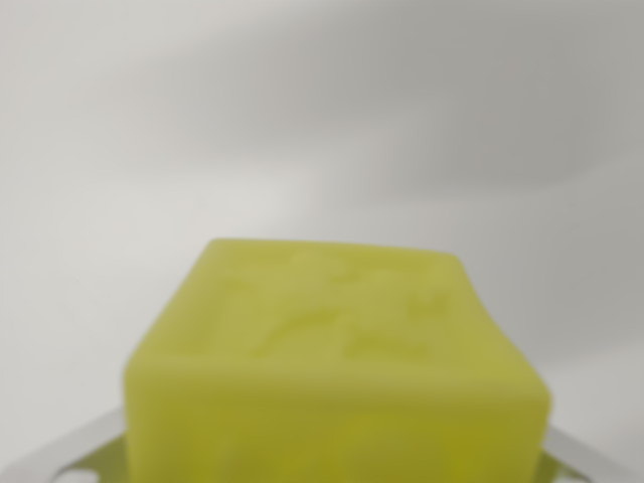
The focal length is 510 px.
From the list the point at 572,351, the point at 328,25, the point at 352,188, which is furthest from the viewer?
the point at 572,351

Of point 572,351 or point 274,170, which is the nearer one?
point 274,170

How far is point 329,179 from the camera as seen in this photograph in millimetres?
237

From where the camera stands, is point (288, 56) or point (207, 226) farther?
point (207, 226)

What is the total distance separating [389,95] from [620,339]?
0.170 meters

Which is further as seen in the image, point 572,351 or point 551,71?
point 572,351

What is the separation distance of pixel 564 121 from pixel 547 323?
3.93 inches

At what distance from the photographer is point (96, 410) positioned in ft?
0.908

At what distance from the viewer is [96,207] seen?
0.794ft

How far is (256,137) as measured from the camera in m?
0.231

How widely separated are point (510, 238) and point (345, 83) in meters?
0.107

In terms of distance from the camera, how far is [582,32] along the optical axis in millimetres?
217

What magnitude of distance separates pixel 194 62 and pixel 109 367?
0.529 feet

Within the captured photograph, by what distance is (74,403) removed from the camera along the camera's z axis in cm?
27.6

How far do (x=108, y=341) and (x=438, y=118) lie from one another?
0.197m

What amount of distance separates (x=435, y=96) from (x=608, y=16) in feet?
0.254

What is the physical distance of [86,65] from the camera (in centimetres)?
22.2

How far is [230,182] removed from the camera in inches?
9.34

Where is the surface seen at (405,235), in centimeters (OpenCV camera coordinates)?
(3.6, -0.3, 24.5)

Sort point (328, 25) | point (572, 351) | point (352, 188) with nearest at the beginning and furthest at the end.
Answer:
point (328, 25), point (352, 188), point (572, 351)

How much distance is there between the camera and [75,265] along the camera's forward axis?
0.251 metres

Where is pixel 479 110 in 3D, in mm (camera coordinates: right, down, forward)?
(66, -59, 227)

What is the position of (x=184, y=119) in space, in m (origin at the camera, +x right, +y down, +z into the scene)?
(-0.065, -0.055, 0.229)
